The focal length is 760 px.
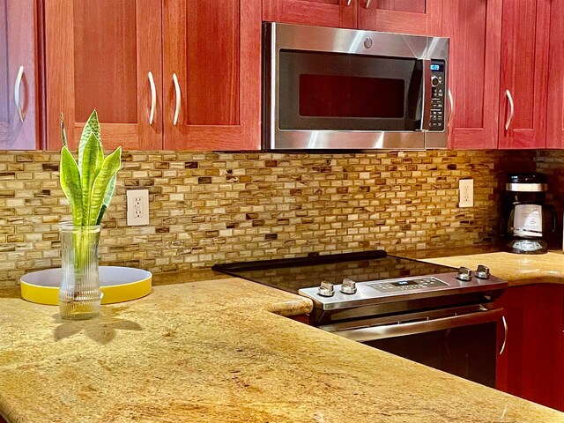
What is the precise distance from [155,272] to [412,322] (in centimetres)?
87

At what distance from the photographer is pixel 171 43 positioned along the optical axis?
218cm

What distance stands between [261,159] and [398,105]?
0.52m

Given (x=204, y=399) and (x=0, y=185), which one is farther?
(x=0, y=185)

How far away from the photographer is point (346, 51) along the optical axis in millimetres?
2439

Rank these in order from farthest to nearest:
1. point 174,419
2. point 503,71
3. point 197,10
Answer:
1. point 503,71
2. point 197,10
3. point 174,419

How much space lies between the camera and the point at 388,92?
101 inches

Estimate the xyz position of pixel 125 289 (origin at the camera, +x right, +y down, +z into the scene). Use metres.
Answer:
(-0.44, 0.22, 2.11)

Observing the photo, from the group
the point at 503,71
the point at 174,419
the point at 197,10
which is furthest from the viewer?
the point at 503,71

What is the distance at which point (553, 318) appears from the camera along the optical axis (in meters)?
2.67

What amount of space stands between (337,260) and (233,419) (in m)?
1.63

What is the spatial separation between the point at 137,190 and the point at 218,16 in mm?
632

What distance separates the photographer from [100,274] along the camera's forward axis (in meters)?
2.33

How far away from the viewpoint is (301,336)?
1.78 metres

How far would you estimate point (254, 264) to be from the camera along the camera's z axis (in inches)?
106

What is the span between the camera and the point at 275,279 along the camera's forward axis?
2459 mm

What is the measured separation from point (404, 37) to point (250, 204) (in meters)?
0.78

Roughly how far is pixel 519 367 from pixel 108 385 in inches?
66.8

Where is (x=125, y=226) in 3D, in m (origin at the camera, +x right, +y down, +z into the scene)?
(-0.51, 0.05, 2.49)

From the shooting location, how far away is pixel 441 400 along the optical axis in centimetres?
133

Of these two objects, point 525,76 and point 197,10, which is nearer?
point 197,10

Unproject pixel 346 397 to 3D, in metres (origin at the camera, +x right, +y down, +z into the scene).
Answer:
(0.12, 0.33, 1.35)

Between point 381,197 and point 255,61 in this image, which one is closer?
point 255,61
